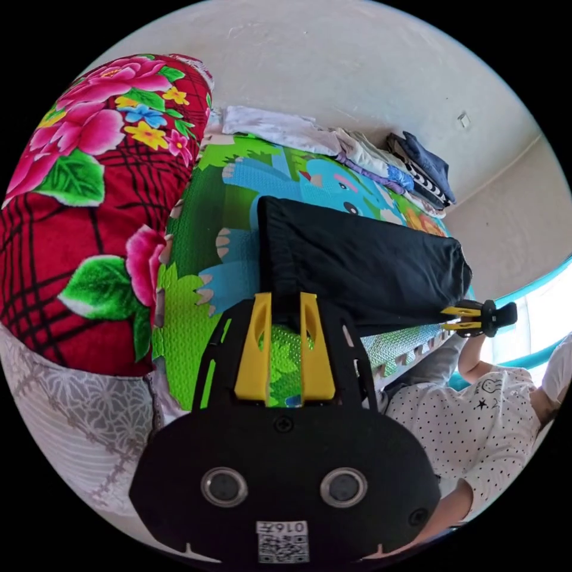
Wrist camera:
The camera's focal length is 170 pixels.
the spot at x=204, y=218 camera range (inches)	8.5
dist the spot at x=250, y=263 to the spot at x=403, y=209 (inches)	26.2
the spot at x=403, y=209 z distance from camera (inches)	20.9
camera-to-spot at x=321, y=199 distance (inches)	13.4
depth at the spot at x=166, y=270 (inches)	6.7
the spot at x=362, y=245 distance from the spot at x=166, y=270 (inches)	13.1
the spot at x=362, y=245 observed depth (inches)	12.1
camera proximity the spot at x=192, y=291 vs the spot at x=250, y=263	spot at x=192, y=291
